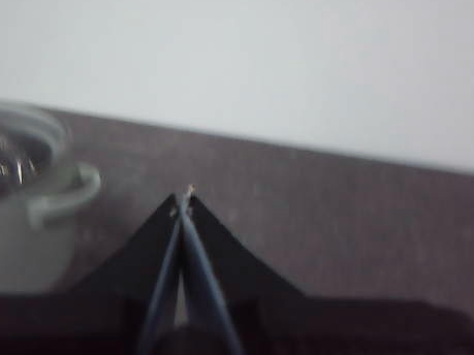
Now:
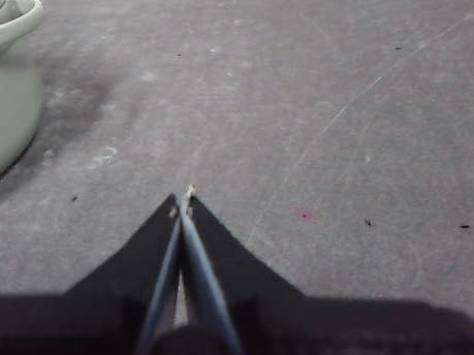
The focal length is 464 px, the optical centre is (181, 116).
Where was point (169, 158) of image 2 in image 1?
hidden
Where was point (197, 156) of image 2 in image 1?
hidden
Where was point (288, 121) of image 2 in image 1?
hidden
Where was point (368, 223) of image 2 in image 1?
out of view
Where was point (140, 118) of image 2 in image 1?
hidden
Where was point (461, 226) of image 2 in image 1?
out of view
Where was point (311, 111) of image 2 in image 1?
hidden
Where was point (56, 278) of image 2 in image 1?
out of view
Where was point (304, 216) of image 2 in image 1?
out of view
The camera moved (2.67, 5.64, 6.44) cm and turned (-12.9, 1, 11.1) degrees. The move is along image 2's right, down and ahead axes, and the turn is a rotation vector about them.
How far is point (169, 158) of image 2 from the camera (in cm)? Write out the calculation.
Match in image 1: hidden, so can't triangulate
Estimated depth ~ 36.1 cm
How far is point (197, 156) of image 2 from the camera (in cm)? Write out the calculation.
Match in image 1: hidden, so can't triangulate
Estimated depth ~ 36.0 cm
